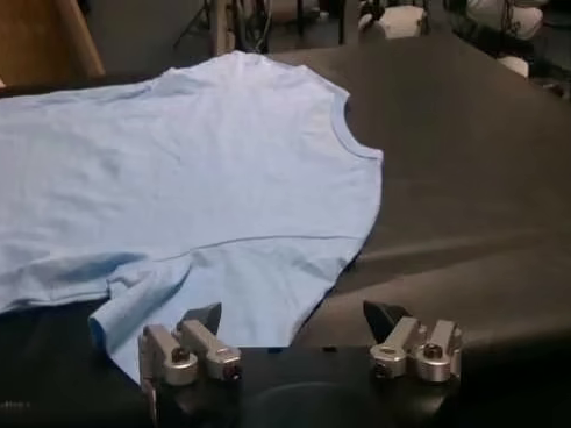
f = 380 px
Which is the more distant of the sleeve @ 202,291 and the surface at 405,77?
The surface at 405,77
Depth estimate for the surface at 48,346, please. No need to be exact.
Around 0.24 m
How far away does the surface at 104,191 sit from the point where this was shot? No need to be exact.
Around 0.35 m
